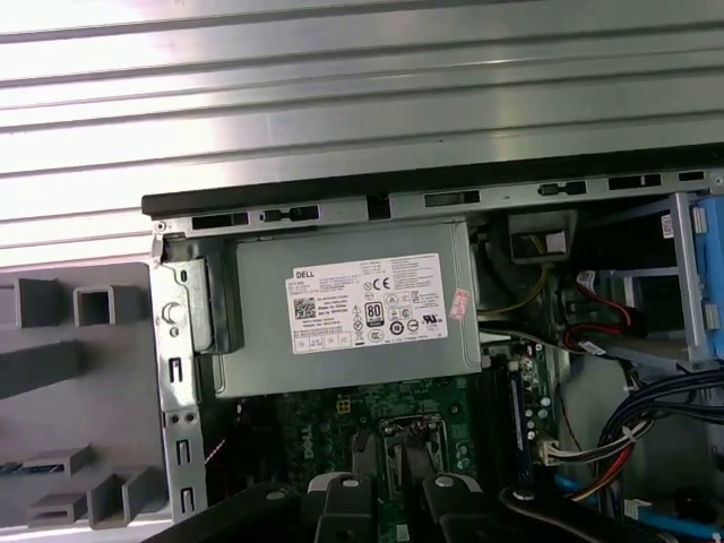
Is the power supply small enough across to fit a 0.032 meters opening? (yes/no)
no
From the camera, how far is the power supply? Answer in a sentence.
The estimated depth of the power supply from the camera is 0.224 meters.
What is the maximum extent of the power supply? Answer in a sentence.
In real life, the power supply is about 0.116 meters long.
